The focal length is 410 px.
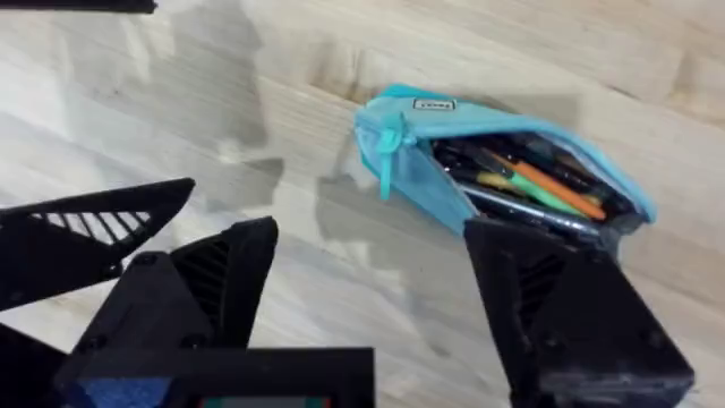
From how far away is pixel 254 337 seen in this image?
0.413 m

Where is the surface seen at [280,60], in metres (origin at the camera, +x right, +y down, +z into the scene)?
(-0.078, -0.124, 0.371)

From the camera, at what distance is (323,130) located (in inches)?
14.79

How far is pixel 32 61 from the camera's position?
400 mm

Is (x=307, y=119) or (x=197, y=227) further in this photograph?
(x=197, y=227)

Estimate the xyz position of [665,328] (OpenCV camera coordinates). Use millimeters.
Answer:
(263, 115, 365)

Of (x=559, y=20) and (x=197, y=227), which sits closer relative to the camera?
(x=559, y=20)

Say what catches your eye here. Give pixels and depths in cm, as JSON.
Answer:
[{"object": "pens", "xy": [535, 177], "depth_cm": 31.8}, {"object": "bag", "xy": [497, 170], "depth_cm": 31.5}]

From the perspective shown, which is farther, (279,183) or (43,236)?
(279,183)

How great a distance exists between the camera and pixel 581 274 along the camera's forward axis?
0.438 ft

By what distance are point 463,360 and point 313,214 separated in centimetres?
19.8

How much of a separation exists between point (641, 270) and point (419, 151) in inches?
9.50

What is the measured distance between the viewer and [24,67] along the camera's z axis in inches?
15.79

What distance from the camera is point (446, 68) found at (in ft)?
1.166

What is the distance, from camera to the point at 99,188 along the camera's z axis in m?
0.409

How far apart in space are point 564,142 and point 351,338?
26.0 cm

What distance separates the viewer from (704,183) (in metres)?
0.344

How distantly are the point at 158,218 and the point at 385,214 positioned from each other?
20.5 cm
